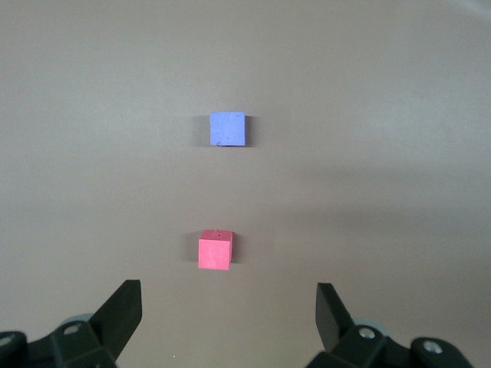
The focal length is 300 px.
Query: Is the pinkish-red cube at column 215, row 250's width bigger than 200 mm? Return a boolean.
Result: false
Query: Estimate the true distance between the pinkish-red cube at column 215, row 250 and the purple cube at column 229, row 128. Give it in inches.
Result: around 9.1 in
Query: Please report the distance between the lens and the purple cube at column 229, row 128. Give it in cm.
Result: around 53.2 cm
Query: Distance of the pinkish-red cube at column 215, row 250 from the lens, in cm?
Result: around 56.8 cm
